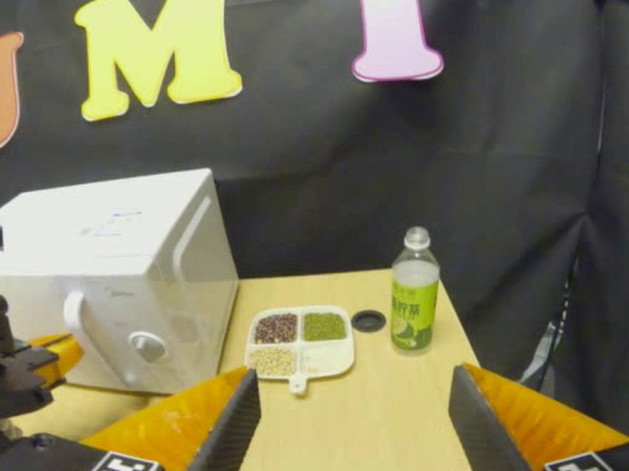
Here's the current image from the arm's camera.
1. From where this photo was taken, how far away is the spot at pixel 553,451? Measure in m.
Roughly 0.074 m.
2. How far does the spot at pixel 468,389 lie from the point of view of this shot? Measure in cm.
Roughly 11.7 cm.
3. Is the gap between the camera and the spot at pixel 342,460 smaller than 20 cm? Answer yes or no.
No.
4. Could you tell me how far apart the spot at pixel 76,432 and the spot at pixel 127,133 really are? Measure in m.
Estimated: 0.640 m.
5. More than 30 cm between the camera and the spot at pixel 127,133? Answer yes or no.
Yes.
